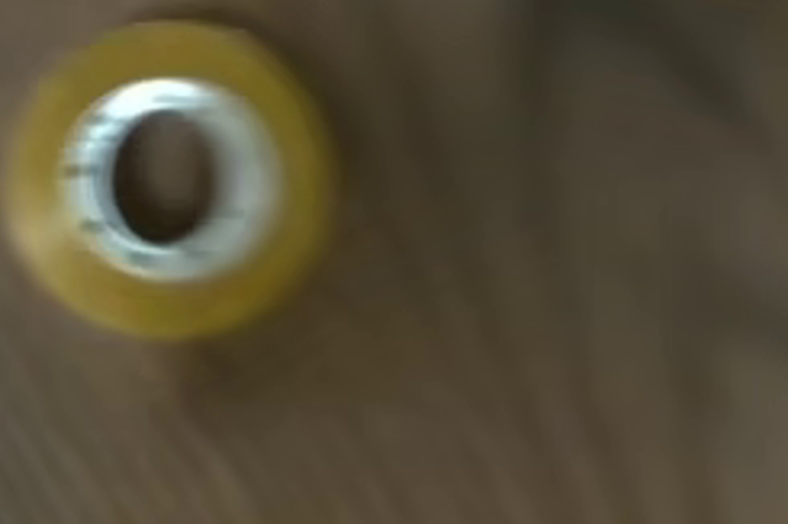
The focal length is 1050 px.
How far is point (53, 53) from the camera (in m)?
0.20
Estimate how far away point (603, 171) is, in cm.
23.5
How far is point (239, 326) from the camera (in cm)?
20.9
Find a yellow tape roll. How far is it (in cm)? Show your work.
Pixel: (172, 290)
Opposite edges: (4, 181), (332, 181)
Apparent size = 332 - 4 = 328 px
Real size ≈ 5.8 cm
Depth = focal length × real size / apparent size = 1050 × 5.8 / 328 = 18.6 cm
